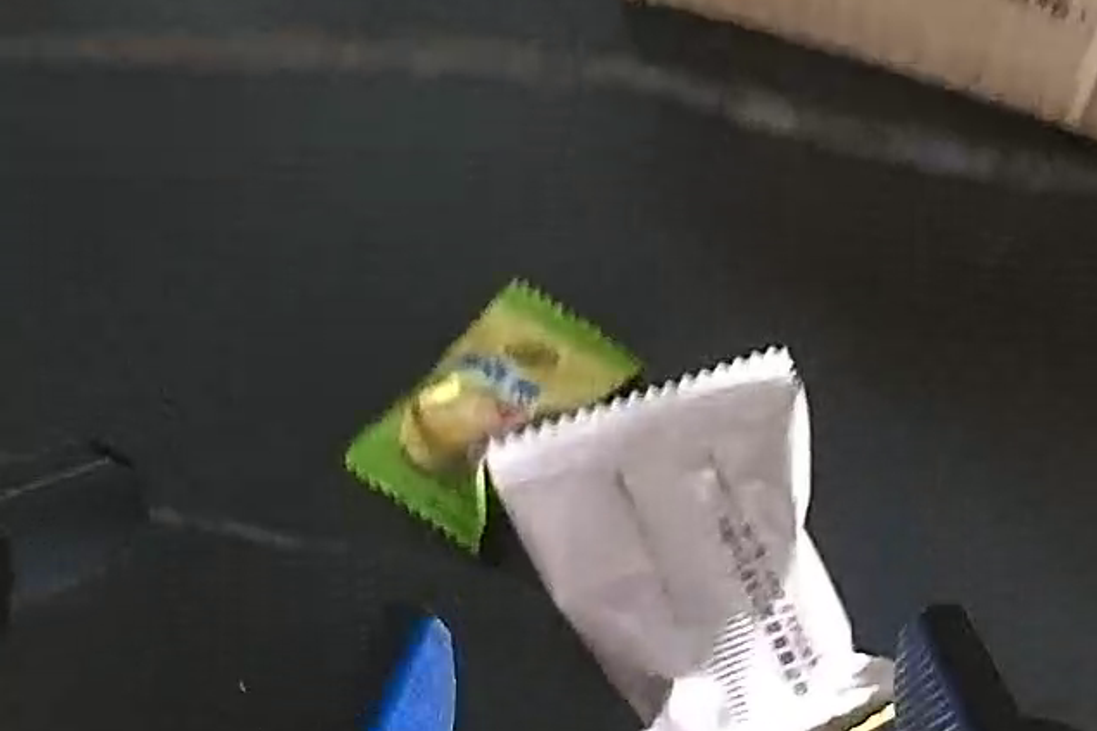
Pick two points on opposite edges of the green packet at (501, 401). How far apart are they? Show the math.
Physical size ≈ 4.6 cm
Edge pixels: (403, 505), (580, 318)
Apparent size = √((580 - 403)² + (505 - 318)²) = 257 px
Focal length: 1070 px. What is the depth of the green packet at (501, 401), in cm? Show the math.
Distance = focal length × physical size / apparent size = 1070 × 4.6 / 257 = 19.2 cm
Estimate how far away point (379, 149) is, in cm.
21.4
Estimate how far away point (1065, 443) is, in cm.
17.3
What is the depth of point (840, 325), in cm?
18.7
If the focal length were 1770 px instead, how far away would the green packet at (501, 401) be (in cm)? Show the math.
Distance = focal length × physical size / apparent size = 1770 × 4.6 / 257 = 31.7 cm
